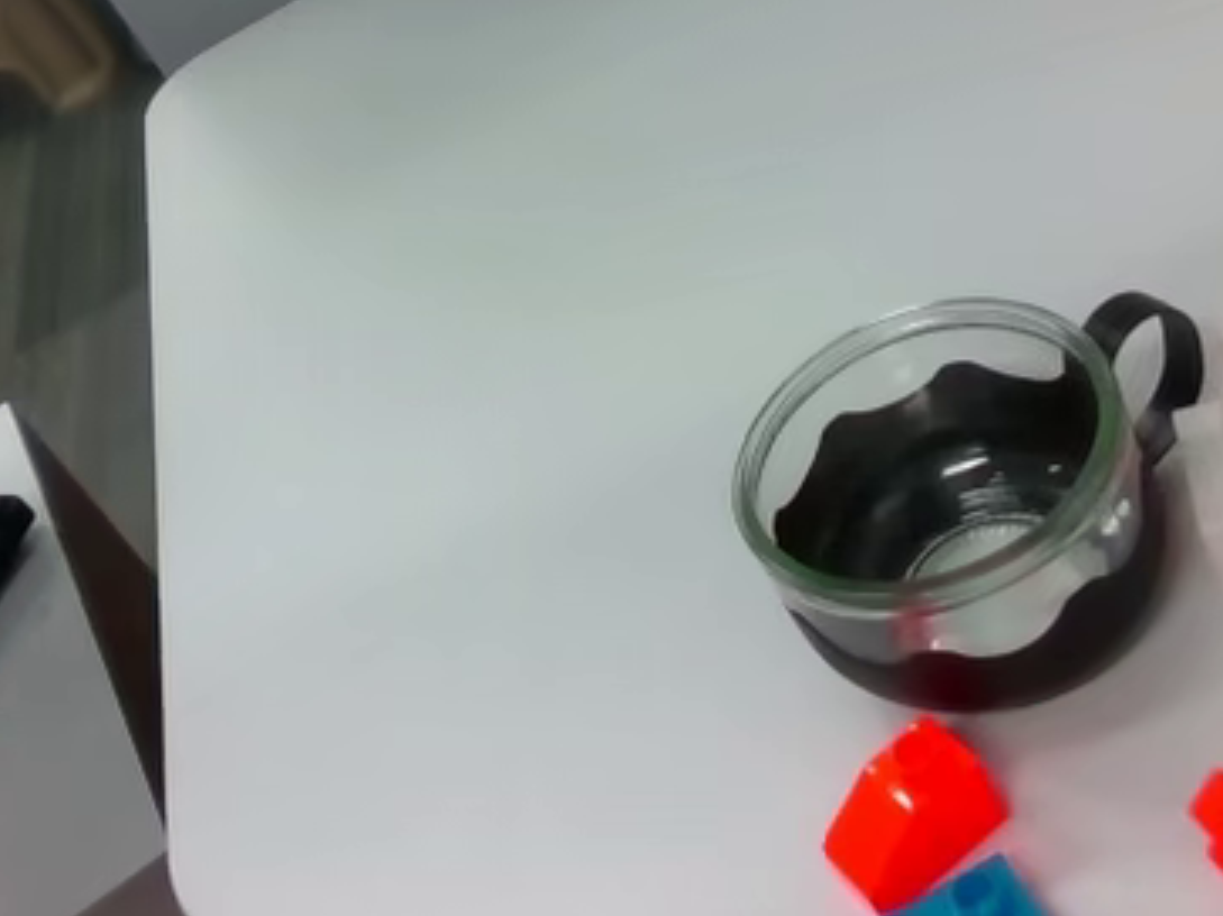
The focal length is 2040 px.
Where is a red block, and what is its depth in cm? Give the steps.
Position in the image: (921, 806)
Opposite edges: (844, 875), (974, 758)
Size in the image = sqrt((974 - 844)^2 + (875 - 758)^2) = 175 px
True size ≈ 3.3 cm
Distance = focal length * true size / size in the image = 2040 * 3.3 / 175 = 38.5 cm
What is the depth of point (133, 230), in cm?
224.1
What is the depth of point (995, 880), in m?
0.358
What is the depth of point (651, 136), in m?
0.588
